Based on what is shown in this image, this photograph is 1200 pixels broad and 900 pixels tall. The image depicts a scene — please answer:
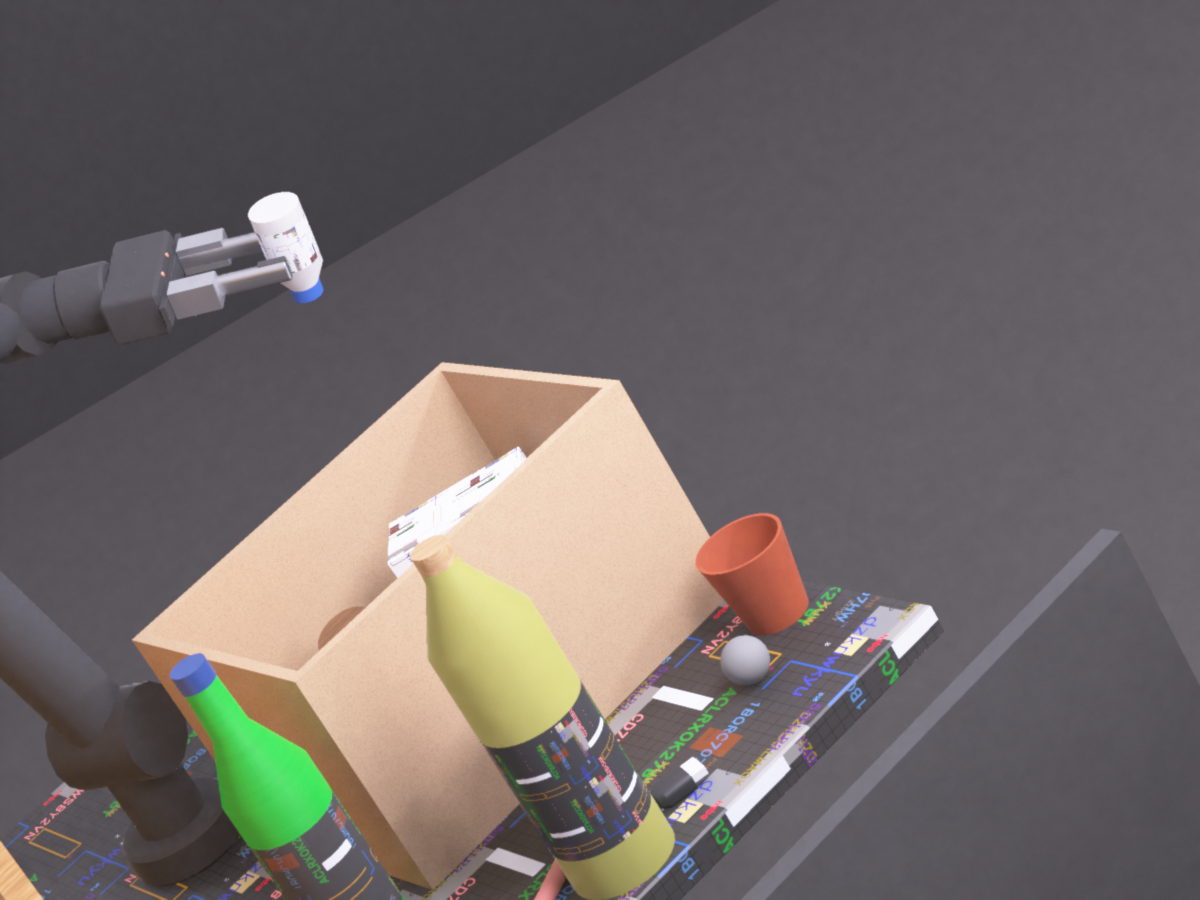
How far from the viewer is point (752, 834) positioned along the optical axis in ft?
11.98

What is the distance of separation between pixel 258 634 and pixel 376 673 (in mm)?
253

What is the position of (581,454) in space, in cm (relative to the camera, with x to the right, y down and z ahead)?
(-1.5, 0.4, 269.1)

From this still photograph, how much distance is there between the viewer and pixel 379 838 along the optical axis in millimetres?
2646

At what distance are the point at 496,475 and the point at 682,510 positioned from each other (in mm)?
158

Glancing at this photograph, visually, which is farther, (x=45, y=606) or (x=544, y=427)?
(x=45, y=606)

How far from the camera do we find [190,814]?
284.9cm

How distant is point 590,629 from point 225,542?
234.2 centimetres

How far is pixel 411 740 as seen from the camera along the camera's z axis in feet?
8.57

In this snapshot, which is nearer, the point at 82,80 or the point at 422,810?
the point at 422,810

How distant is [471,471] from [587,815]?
0.54 metres

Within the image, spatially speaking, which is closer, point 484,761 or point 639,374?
point 484,761

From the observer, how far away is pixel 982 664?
7.612 feet

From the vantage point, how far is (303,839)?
2.50m

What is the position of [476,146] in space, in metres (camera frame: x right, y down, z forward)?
(-0.213, -0.524, 5.714)

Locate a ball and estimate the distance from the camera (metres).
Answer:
(745,660), 2.634 metres

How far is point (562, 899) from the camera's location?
99.77 inches

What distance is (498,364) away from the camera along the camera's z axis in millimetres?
5037
